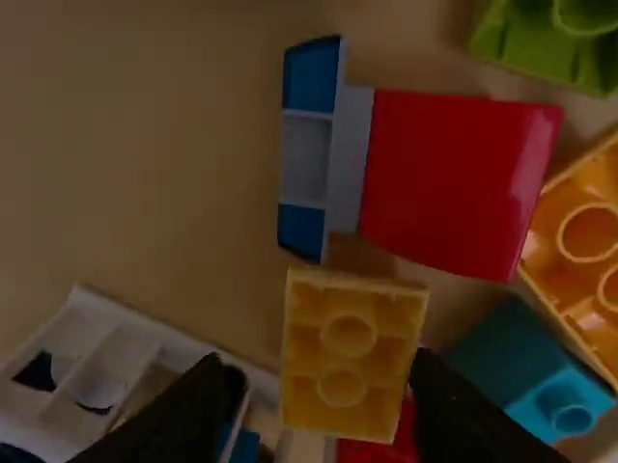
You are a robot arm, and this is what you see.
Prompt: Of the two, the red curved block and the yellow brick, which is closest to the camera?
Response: the red curved block

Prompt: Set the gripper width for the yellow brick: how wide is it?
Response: 3.2 cm

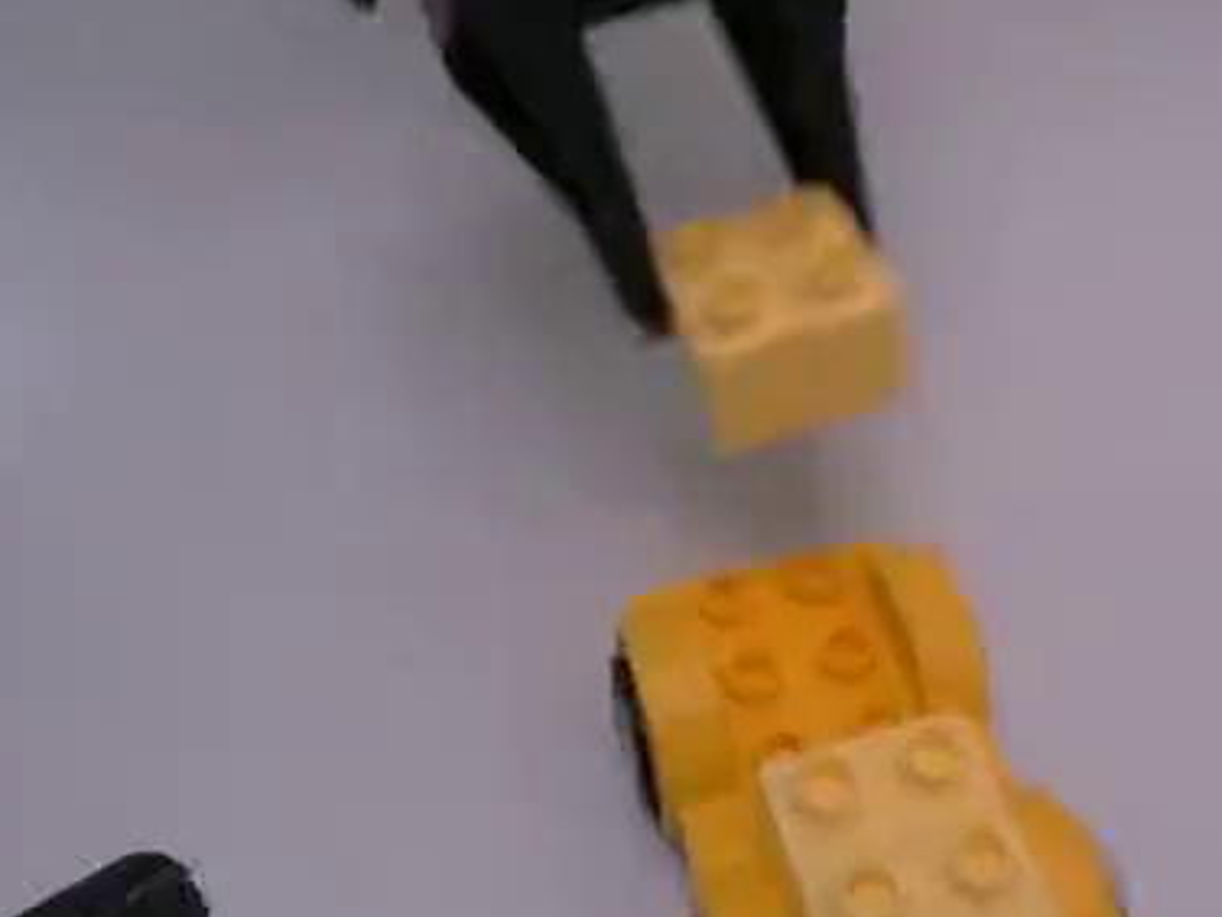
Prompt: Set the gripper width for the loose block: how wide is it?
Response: 3.4 cm

